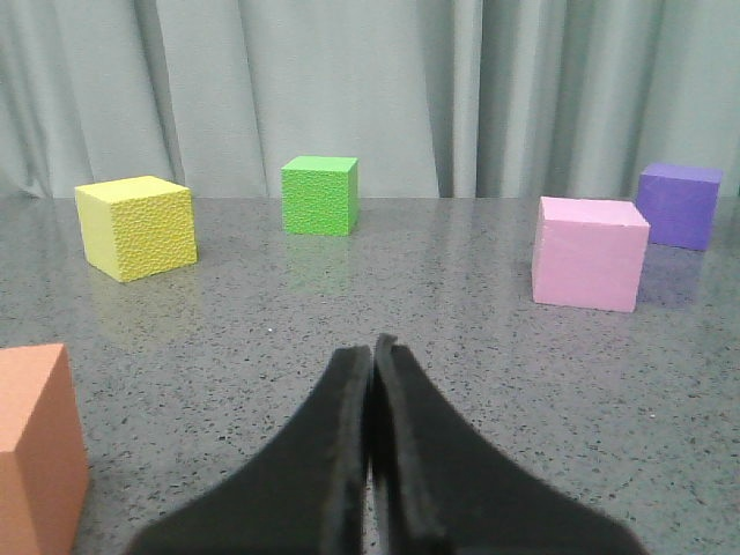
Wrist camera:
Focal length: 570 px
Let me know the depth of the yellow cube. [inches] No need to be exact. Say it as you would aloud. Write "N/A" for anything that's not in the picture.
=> sixteen inches
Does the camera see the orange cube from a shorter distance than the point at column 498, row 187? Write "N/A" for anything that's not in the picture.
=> yes
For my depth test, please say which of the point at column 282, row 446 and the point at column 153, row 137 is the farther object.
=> the point at column 153, row 137
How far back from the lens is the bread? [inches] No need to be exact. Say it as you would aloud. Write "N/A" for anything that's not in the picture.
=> N/A
